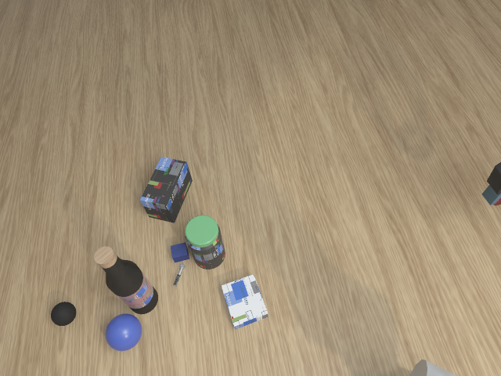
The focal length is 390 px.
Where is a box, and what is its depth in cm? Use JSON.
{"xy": [167, 189], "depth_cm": 85.0}
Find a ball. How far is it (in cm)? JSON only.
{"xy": [124, 332], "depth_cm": 70.3}
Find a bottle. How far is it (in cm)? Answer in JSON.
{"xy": [127, 281], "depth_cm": 65.9}
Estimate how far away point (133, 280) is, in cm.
66.9
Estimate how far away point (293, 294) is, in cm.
79.3
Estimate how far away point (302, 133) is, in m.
1.025
